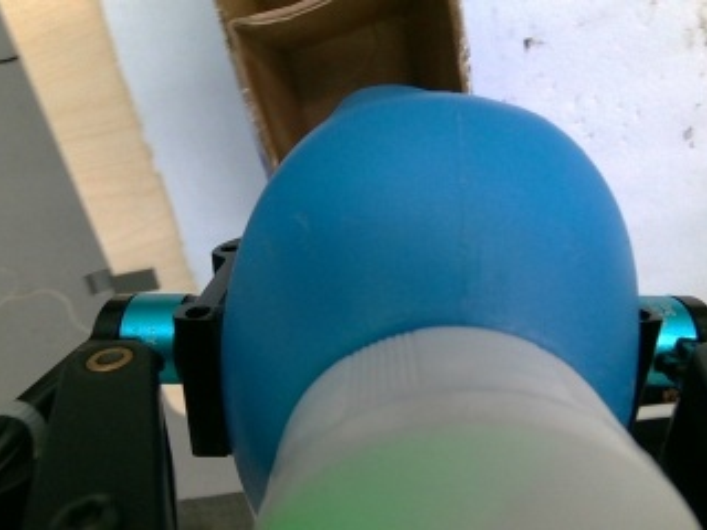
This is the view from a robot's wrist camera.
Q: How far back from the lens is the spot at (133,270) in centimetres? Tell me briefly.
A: It's about 42.8 cm away.
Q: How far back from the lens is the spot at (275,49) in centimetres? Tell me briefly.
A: It's about 30.1 cm away.
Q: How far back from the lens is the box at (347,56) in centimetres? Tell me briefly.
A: It's about 35.7 cm away.
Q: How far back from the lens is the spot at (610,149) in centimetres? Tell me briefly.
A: It's about 37.0 cm away.
